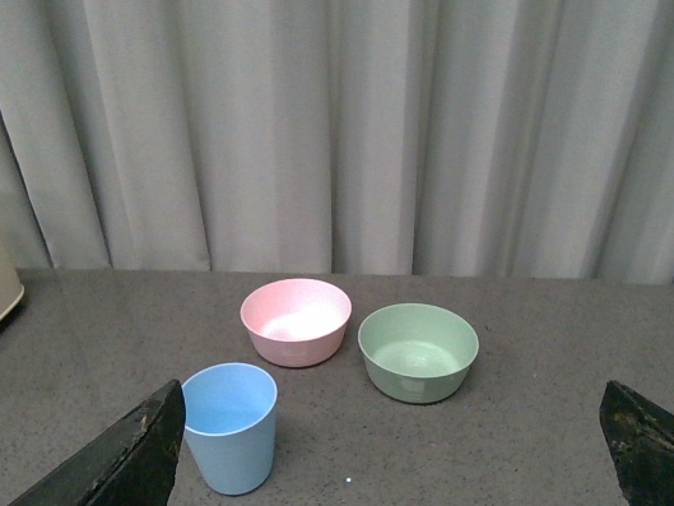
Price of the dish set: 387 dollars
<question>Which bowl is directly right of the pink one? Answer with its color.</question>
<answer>Green</answer>
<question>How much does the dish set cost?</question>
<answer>387 dollars</answer>
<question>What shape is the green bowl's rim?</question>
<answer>The green bowl's rim is round.</answer>
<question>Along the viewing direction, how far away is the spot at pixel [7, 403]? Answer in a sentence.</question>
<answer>I'd estimate 488 mm.</answer>
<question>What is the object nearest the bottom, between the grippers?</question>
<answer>It is a light blue plastic cup.</answer>
